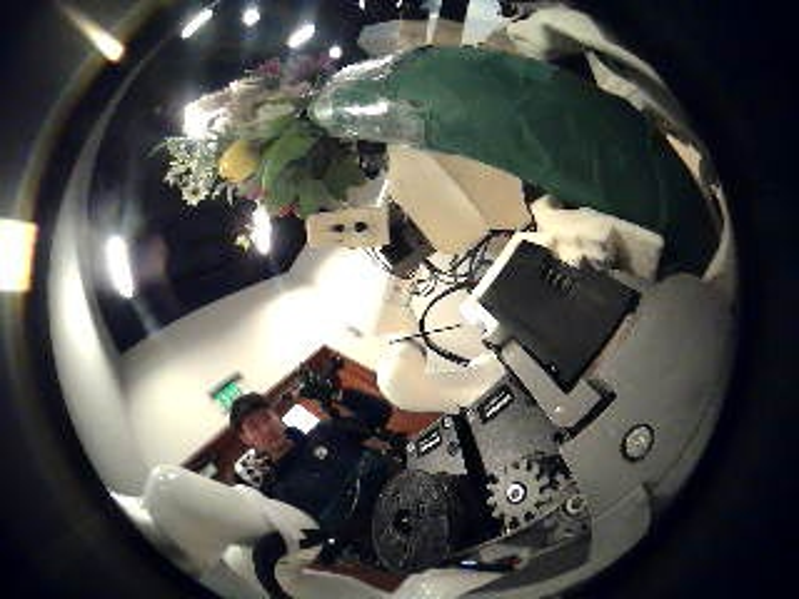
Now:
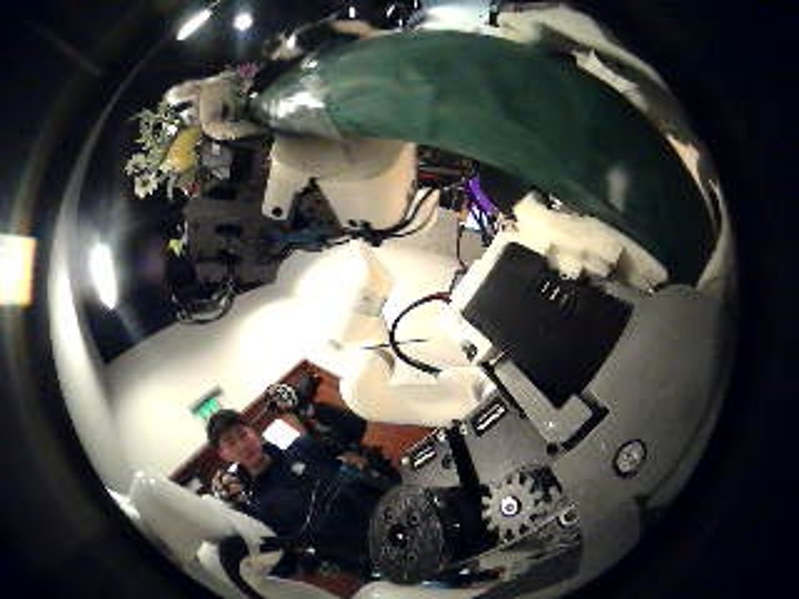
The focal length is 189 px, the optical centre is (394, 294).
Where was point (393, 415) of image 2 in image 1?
[425, 403]
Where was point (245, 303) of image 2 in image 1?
[265, 291]
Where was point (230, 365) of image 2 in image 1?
[251, 351]
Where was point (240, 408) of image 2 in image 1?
[262, 391]
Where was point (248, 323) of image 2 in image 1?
[268, 310]
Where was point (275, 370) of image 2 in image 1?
[296, 355]
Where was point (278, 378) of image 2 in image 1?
[299, 363]
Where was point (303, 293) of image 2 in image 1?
[323, 282]
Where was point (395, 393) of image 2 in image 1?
[430, 381]
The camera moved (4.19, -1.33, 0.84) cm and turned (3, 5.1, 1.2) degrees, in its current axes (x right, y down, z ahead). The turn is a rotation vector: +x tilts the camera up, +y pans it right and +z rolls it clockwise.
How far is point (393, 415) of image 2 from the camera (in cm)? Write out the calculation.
Same point in image 1: (425, 403)
Lens distortion: too large to triangulate
Depth ≈ 35.7 cm
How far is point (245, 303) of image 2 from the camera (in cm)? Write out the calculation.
Same point in image 1: (265, 291)
Lens distortion: too large to triangulate
Depth ≈ 217.5 cm
